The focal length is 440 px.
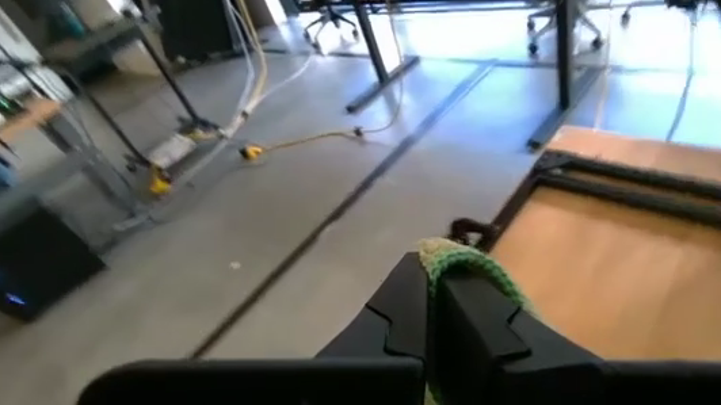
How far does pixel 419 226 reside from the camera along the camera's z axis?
2.026 m

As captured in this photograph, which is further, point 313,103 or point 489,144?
point 313,103

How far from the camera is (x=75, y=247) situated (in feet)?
8.179

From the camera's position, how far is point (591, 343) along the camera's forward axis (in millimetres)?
531

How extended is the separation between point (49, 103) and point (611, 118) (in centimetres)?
300.1

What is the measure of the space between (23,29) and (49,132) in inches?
25.98

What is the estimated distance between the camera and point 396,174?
2400mm

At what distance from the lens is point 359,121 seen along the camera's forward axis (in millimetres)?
2954

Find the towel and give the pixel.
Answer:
(489, 271)

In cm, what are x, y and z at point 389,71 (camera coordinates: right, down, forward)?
(22.7, -100.0, 333.1)

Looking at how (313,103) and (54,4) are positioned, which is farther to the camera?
(313,103)

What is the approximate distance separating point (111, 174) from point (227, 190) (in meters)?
0.744

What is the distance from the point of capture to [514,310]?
7.4cm

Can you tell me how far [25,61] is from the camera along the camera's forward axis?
107.23 inches

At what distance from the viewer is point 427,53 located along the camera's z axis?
3410mm

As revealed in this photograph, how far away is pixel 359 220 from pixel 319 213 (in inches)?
10.27

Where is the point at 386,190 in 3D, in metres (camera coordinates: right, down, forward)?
(0.144, -0.065, 2.322)

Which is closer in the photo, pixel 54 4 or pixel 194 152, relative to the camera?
pixel 54 4
